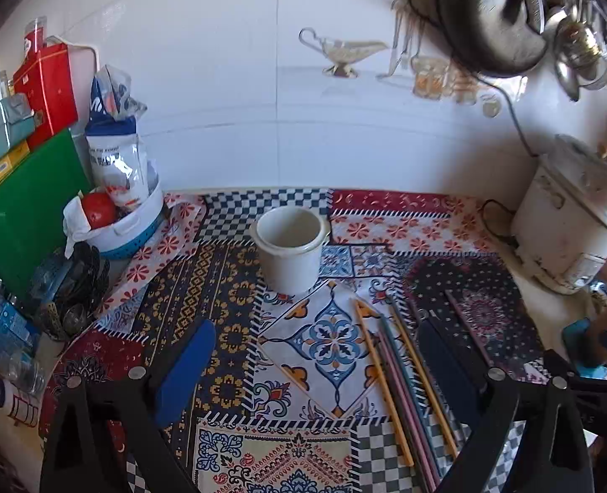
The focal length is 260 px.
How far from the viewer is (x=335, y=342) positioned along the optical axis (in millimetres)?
319

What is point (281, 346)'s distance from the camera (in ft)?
1.044

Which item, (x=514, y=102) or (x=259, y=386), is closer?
(x=259, y=386)

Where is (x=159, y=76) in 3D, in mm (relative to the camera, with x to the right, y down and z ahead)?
(-252, -291, 320)

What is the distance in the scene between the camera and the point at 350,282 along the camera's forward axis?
0.389 m

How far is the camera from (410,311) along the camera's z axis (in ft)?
1.123

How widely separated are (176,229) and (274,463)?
0.406 meters

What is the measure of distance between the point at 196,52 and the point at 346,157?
330mm

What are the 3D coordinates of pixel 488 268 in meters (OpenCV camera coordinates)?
(0.338, 0.040, 0.385)

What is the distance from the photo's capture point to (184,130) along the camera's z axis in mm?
398

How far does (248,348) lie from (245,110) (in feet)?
1.213

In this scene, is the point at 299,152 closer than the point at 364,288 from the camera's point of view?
No

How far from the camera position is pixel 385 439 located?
21.9 centimetres

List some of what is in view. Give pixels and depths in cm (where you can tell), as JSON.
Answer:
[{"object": "white cup", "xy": [291, 247]}, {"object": "patterned cloth", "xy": [328, 338], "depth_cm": 32.3}, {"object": "chopsticks", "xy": [393, 372], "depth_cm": 28.0}]

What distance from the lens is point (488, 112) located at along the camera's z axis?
358mm

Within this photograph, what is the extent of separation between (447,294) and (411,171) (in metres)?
0.251

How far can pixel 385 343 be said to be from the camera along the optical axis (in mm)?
310

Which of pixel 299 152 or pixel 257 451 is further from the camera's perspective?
pixel 299 152
